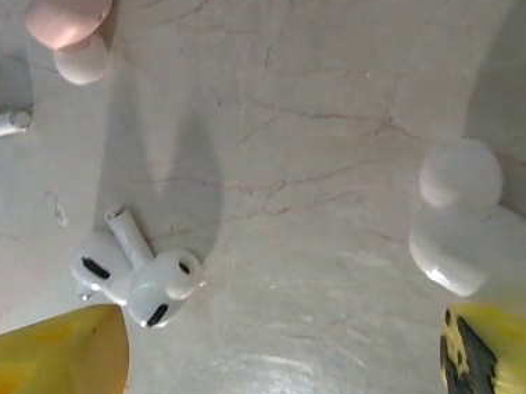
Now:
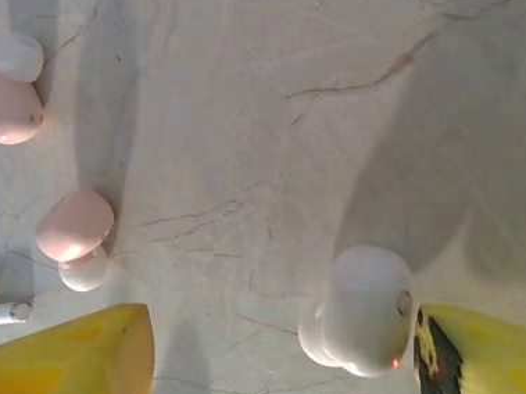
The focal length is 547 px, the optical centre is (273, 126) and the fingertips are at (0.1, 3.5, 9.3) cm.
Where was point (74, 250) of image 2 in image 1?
[69, 34]
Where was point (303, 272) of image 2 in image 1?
[328, 42]
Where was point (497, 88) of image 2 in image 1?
out of view
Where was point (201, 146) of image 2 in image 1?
out of view
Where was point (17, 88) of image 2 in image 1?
out of view
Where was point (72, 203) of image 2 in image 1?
out of view
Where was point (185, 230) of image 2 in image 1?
[192, 7]
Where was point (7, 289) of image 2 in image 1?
[6, 99]
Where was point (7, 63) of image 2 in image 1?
out of view
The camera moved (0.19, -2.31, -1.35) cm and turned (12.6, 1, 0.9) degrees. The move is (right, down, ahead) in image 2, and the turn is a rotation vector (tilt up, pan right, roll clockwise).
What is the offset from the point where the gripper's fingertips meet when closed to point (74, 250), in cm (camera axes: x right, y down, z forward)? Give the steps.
Match in image 1: (69, 34)
Lens distortion: small
Corrected for the turn = (69, 34) rotated by (-12.6, -1, -0.9) degrees = (60, 158)
Disparity in y = 158 - 250 = -92 px
Pixels from centre = 158 - 126 = 32 px
Depth = (focal length * move down - pixels from centre * move ahead) / disparity = (547 * (-2.31) - 32 * (-1.35)) / (-92) = (-1263.57 - (-43.2)) / (-92) = -1220.37 / (-92) = 13.3 cm
Right of the camera = (x - centre x) * depth / focal length = (74 - 273) * 13.3 / 547 = -4.8 cm
Down from the camera = (y - centre y) * depth / focal length = (250 - 126) * 13.3 / 547 = 3.0 cm
Offset = (right, down, depth) - fingertips = (-4.8, 3.0, 13.3) - (0.1, 3.5, 9.3) = (-4.9, -0.5, 4.0) cm
Would closing now pinch that exact spot? no
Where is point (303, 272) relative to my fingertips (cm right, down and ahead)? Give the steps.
Match in image 1: (328, 42)
Lens distortion: small
Corrected for the turn = (328, 42) rotated by (-12.6, -1, -0.9) degrees = (317, 162)
Disparity in y = 162 - 272 = -110 px
Pixels from centre = 162 - 126 = 36 px
Depth = (focal length * move down - pixels from centre * move ahead) / disparity = (547 * (-2.31) - 36 * (-1.35)) / (-110) = (-1263.57 - (-48.6)) / (-110) = -1214.97 / (-110) = 11.0 cm
Right of the camera = (x - centre x) * depth / focal length = (303 - 273) * 11.0 / 547 = 0.6 cm
Down from the camera = (y - centre y) * depth / focal length = (272 - 126) * 11.0 / 547 = 2.9 cm
Offset = (right, down, depth) - fingertips = (0.6, 2.9, 11.0) - (0.1, 3.5, 9.3) = (0.5, -0.6, 1.7) cm
Would closing now pinch that exact spot? no
